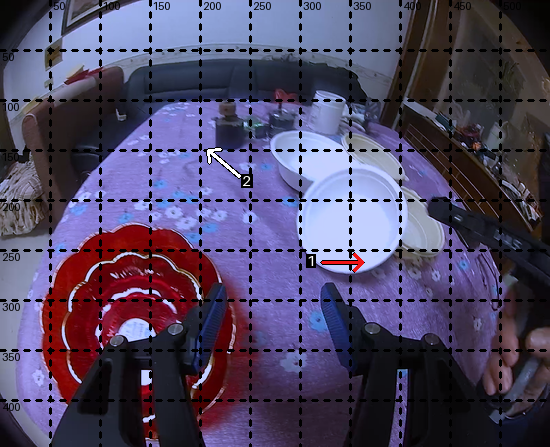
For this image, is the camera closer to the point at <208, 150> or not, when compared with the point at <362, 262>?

no

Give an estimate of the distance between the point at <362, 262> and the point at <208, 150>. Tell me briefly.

About 34.9 cm apart.

